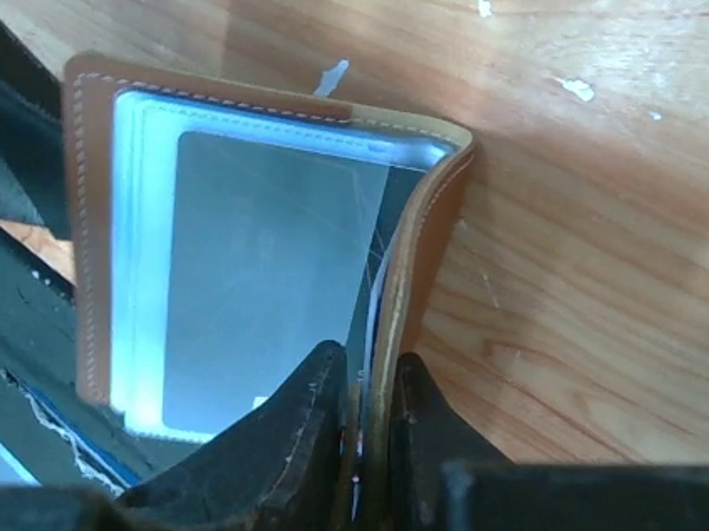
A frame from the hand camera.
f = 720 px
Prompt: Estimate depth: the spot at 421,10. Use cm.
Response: About 15.5 cm.

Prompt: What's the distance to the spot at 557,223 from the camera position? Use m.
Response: About 0.148 m.

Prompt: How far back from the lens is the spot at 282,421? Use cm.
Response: About 10.0 cm.

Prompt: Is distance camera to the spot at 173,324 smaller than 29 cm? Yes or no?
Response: Yes.

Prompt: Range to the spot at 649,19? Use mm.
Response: About 125 mm.

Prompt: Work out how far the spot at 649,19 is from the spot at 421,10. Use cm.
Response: About 4.9 cm.

